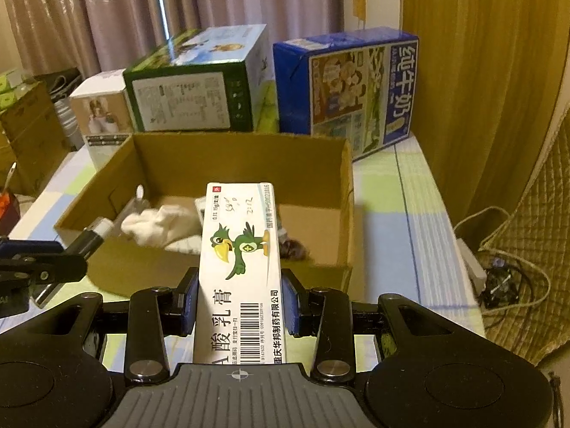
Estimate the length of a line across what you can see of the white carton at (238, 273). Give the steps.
Real size: about 3.4 cm
Endpoints: (199, 273), (280, 273)
Size in the image = 280 - 199 = 81 px
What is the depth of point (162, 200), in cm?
55.8
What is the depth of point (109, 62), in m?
1.50
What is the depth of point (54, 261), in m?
0.17
